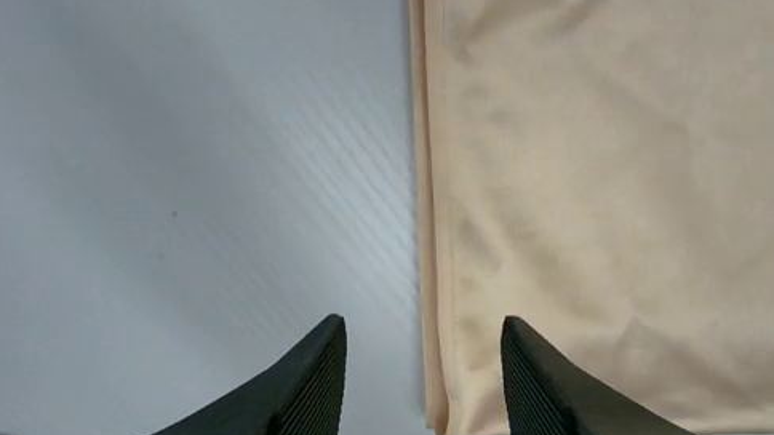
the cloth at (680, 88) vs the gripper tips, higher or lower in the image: Higher.
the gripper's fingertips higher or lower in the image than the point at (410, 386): Higher.
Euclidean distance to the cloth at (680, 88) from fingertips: 14.2 centimetres.
